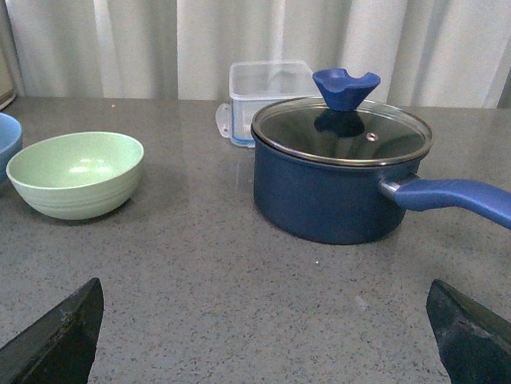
Does the TCP fall short of the dark navy pot at pixel (335, 171) after 150 millimetres along its heading? Yes or no?
yes
The gripper needs to line up with the dark navy pot at pixel (335, 171); what side-to-side move does that take? Tell me briefly.
Looks like 81 millimetres right.
